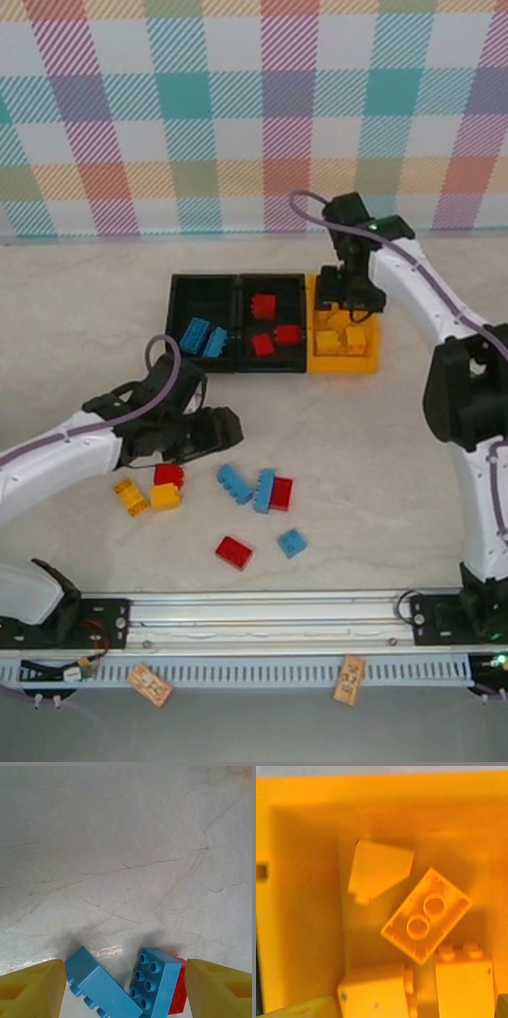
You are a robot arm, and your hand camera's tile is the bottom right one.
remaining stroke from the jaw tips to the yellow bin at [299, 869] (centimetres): 5.0
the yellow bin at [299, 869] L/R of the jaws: left
